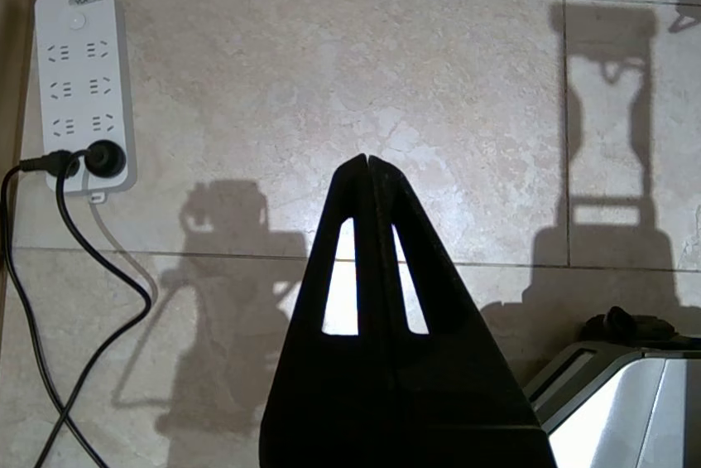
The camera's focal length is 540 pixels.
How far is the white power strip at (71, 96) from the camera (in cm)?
57.0
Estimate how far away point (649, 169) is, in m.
0.643
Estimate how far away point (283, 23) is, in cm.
63.9
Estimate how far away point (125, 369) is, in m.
0.591
